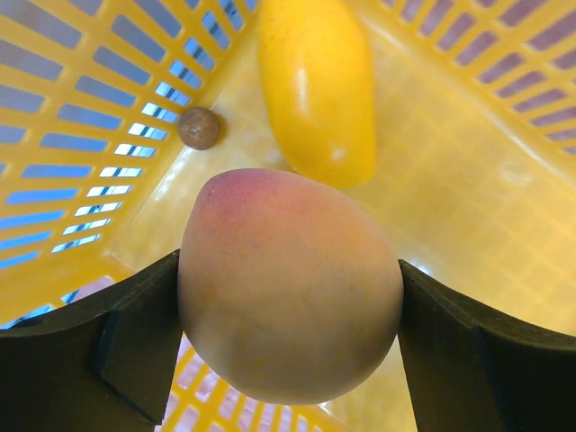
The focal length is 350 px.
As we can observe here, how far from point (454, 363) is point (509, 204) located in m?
0.194

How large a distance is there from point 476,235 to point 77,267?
0.898ft

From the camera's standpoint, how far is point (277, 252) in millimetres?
98

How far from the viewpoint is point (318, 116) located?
18.8 centimetres

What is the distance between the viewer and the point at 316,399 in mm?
106

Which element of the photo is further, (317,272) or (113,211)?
(113,211)

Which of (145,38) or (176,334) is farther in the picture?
(145,38)

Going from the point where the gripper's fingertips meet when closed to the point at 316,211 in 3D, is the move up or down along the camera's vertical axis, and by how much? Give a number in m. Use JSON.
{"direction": "up", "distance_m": 0.021}

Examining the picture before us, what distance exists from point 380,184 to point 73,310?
0.664 ft

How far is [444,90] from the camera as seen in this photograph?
23.2 cm

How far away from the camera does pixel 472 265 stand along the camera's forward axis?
25.0 cm

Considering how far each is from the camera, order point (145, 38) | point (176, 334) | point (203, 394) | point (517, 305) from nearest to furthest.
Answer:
point (176, 334) < point (145, 38) < point (203, 394) < point (517, 305)

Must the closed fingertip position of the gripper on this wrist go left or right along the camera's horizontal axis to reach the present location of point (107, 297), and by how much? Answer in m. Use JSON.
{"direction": "left", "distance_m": 0.049}

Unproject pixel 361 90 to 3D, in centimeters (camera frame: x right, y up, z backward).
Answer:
(3.7, 7.0, -19.0)

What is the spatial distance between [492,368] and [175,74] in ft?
0.647

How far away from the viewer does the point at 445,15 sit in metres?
0.186

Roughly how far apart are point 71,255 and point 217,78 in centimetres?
15.0

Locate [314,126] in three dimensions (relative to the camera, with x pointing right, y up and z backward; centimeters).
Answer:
(1.1, 5.0, -19.0)

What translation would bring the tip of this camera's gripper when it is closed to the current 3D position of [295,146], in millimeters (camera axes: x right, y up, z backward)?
(2, 60, -49)

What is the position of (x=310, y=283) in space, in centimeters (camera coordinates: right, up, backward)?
(0.5, -1.8, -9.7)

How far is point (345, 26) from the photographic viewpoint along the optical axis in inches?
7.09

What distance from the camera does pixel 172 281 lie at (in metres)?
0.119

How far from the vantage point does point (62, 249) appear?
21.4 centimetres

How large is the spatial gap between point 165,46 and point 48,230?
118 mm

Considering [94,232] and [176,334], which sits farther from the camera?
[94,232]

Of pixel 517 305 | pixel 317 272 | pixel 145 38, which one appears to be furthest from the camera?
pixel 517 305

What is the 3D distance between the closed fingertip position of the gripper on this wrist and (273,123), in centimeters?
8.8
